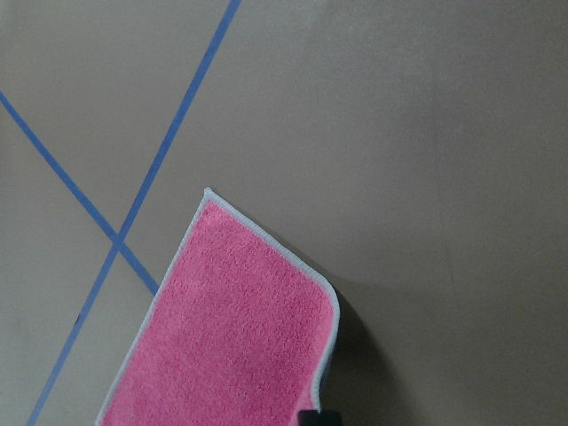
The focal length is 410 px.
Looking at this photo, what's the depth of the spot at pixel [481, 144], in millimetres? -> 213 mm
I want to know how far the spot at pixel [364, 56] is from the camera. (in millimetres) -> 251 mm
How far do you reckon the spot at pixel [350, 134] is from the spot at pixel [356, 175], in millimetres? -> 26 mm
Can you tell me which is farther away, the spot at pixel [350, 134] or the spot at pixel [475, 26]? -> the spot at pixel [350, 134]
Is the spot at pixel [356, 175] nearer the camera than the spot at pixel [509, 116] is? Return a boolean. -> false
Where along the depth axis is the spot at pixel [441, 88], counting from the camera, in millimetres? -> 226 mm
